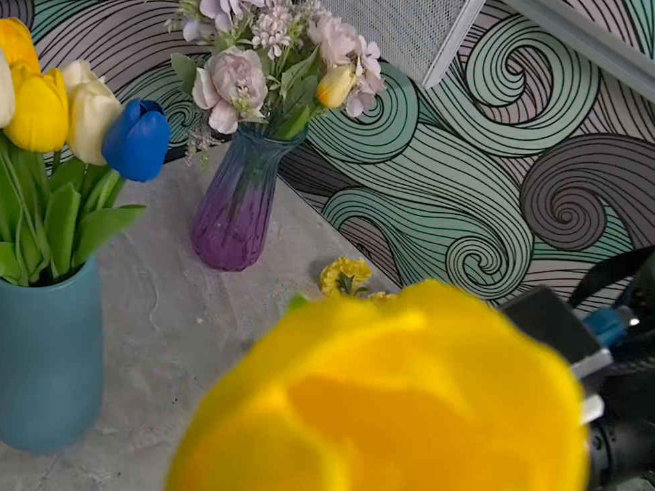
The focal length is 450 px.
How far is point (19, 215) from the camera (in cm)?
26.5
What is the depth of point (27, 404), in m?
0.36
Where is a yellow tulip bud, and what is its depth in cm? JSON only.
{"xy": [9, 33], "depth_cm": 24.1}
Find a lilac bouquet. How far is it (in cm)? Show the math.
Pixel: (289, 63)
Edge pixels: (180, 78), (344, 21)
Size in the image = sqrt((344 - 180)^2 + (78 - 21)^2) = 174 px
Physical size: about 18.2 cm
Distance from the camera = focal length * physical size / size in the image = 450 * 18.2 / 174 = 47.1 cm
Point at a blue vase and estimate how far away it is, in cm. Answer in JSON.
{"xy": [41, 325], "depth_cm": 30.5}
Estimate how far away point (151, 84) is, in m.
0.68
